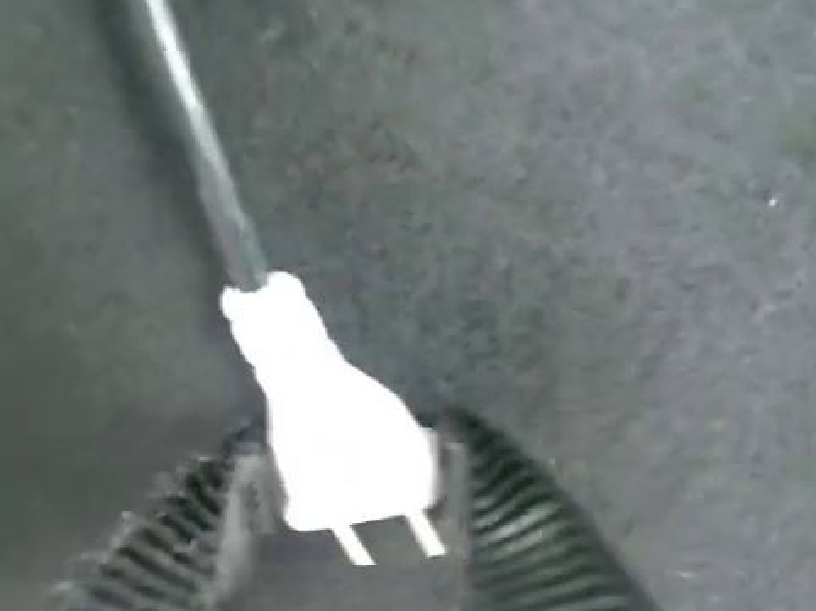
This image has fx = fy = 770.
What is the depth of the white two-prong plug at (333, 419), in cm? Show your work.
True span ≈ 2.1 cm
Opposite edges: (267, 440), (400, 400)
Span in the image = √((400 - 267)² + (440 - 400)²) = 139 px
Depth = focal length · true span / span in the image = 770 · 2.1 / 139 = 11.6 cm
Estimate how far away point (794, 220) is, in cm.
10.8
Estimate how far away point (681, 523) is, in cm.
13.3
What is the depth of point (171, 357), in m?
0.12
